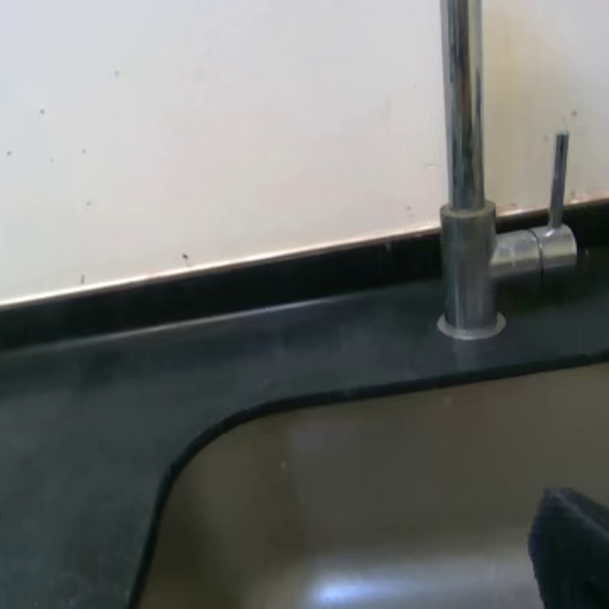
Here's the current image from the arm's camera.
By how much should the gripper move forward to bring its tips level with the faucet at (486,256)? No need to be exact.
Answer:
0.29m or so.
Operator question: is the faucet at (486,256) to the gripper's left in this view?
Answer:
no
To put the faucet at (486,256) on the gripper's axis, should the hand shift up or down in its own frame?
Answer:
Move the gripper down.
